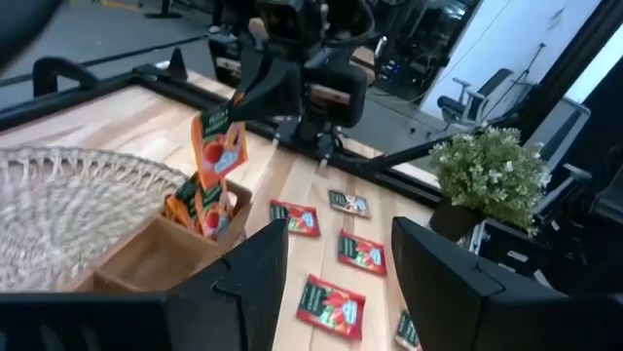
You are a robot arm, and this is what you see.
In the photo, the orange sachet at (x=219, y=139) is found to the left of the gripper.
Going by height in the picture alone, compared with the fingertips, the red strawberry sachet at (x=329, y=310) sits lower.
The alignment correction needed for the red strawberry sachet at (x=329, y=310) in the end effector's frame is 8 millimeters to the right and 208 millimeters down.
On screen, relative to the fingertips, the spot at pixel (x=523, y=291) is lower.
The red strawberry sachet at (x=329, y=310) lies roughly 282 millimeters from the fingertips.
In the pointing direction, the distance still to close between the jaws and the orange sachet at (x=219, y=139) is 194 millimeters.
